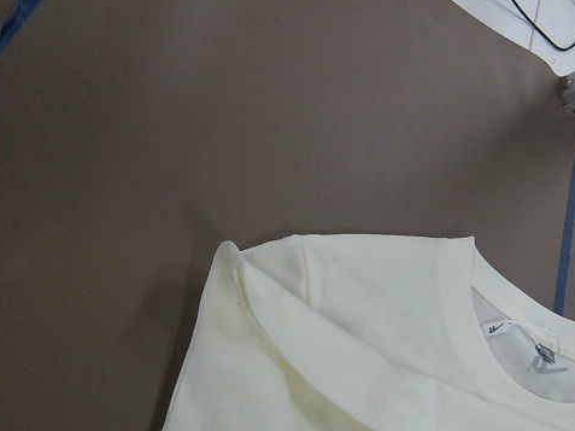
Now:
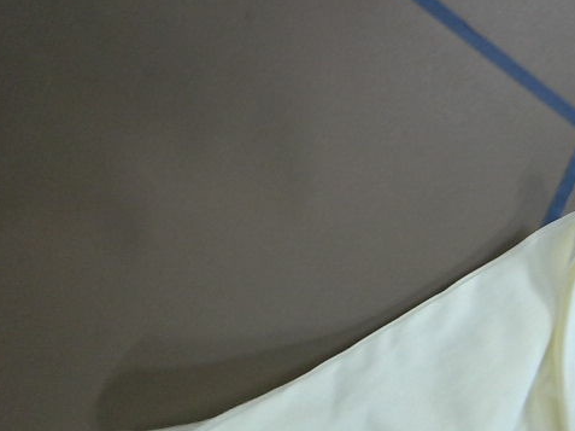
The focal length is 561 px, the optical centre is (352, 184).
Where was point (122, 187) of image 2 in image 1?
out of view
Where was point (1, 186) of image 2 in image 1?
out of view
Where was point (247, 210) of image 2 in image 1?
out of view
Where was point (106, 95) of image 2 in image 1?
out of view
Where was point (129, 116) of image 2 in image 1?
out of view
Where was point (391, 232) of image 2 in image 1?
out of view
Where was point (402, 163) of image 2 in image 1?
out of view
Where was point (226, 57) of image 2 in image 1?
out of view
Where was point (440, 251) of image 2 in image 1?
out of view
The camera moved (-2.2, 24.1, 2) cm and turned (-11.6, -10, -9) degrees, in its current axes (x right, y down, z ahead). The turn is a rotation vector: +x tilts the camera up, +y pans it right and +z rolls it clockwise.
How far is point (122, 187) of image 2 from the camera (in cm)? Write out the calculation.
In image 1: out of view, so can't triangulate
Depth ~ 24.3 cm
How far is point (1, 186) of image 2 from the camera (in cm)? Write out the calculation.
In image 1: out of view, so can't triangulate
Depth ~ 22.7 cm
